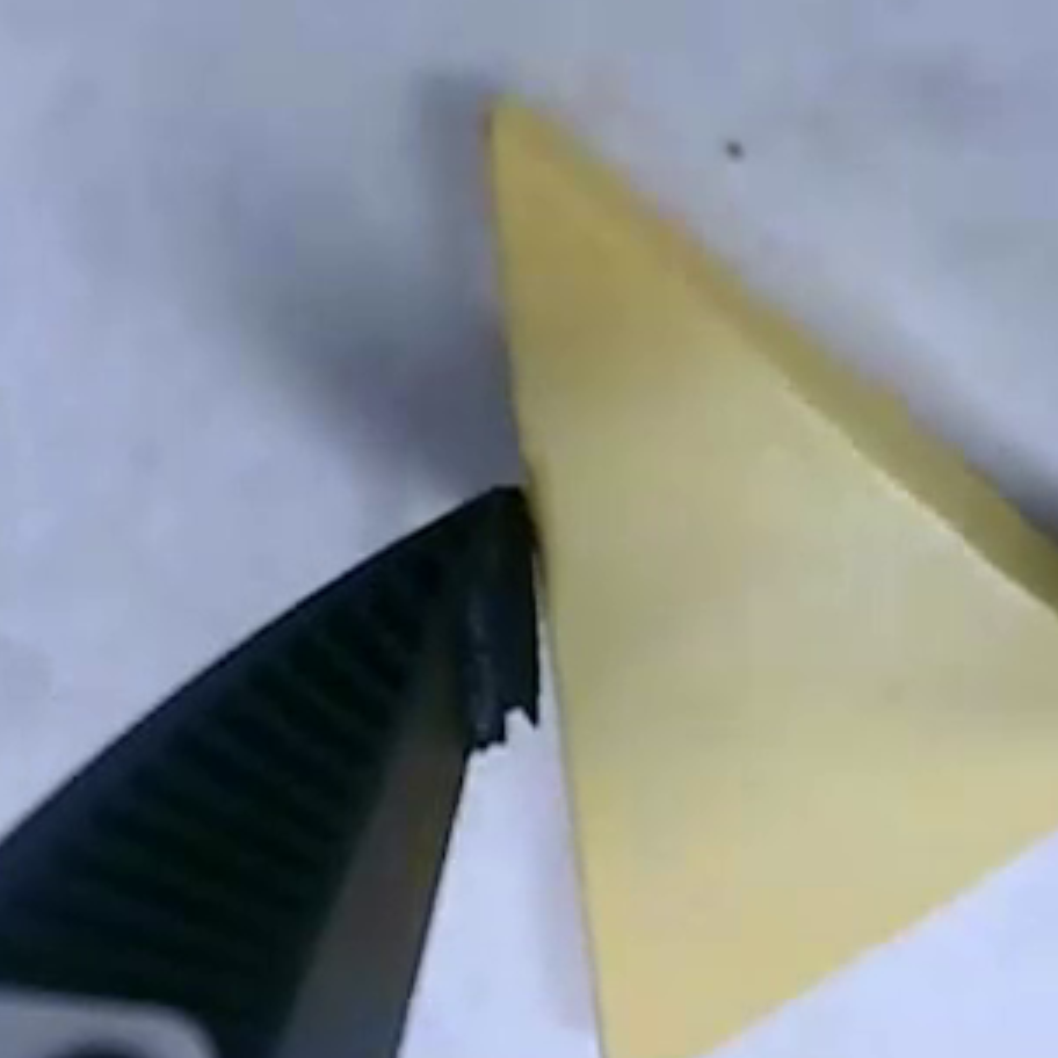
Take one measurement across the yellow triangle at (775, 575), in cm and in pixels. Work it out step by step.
Real span ≈ 3.9 cm
Edge pixels: (546, 606), (1043, 539)
Span in pixels = √((1043 - 546)² + (606 - 539)²) = 501 px
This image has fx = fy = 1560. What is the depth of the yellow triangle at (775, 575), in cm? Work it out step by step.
Depth = focal length · real span / span in pixels = 1560 · 3.9 / 501 = 12.1 cm
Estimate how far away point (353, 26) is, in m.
0.111
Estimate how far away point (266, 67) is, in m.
0.113
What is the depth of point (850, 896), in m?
0.132
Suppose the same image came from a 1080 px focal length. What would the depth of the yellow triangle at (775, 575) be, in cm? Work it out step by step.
Depth = focal length · real span / span in pixels = 1080 · 3.9 / 501 = 8.4 cm
